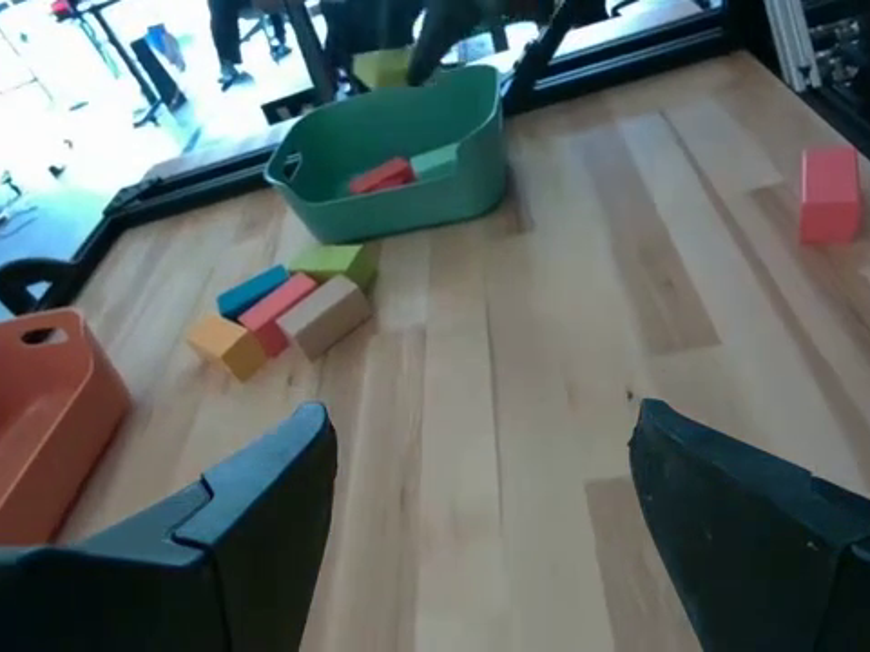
<question>Taking x as the pixel column, increasing rightward, which object would argmin over x return: the red block at (x=831, y=183) or the green block at (x=327, y=261)?</question>
<answer>The green block.</answer>
<question>If you numbered the green block at (x=327, y=261) and the red block at (x=831, y=183) from left to right, which would get number 1: the green block at (x=327, y=261) or the red block at (x=831, y=183)?</question>
<answer>The green block.</answer>
